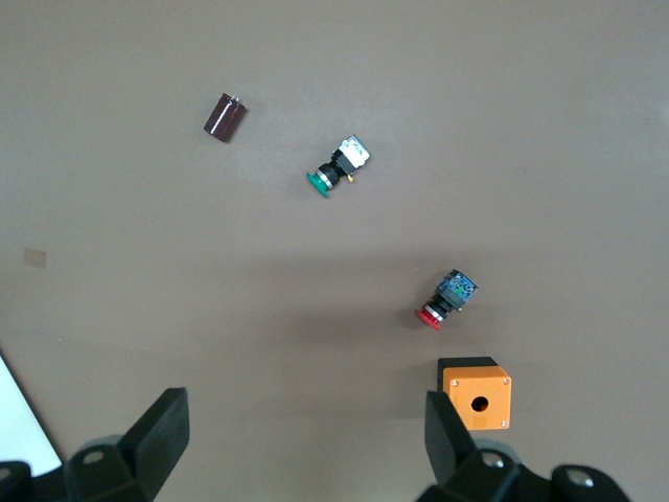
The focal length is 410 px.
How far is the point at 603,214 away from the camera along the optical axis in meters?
0.528

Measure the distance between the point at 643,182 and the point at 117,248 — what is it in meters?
0.696

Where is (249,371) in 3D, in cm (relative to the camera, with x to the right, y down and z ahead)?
(-12.3, 16.6, 56.3)

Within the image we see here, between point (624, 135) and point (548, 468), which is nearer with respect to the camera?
point (624, 135)

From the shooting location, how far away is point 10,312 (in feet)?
1.800

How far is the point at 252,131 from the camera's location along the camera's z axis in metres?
0.511

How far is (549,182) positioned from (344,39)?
317mm

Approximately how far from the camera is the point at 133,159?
1.694 feet

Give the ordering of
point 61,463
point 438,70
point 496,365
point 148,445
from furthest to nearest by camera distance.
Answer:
point 61,463 → point 496,365 → point 438,70 → point 148,445

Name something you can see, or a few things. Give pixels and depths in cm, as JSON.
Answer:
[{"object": "orange box", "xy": [478, 392], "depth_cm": 50.1}]

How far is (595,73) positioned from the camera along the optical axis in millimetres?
500

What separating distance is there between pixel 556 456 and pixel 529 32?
1.906 feet

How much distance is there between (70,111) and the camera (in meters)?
0.507

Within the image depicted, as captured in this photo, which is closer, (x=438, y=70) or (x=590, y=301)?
(x=438, y=70)

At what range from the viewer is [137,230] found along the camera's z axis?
53.1cm

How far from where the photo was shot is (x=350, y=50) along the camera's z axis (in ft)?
1.625

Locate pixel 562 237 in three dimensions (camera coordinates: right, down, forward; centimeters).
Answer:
(29.9, -2.0, 53.3)

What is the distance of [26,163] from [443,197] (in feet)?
1.774
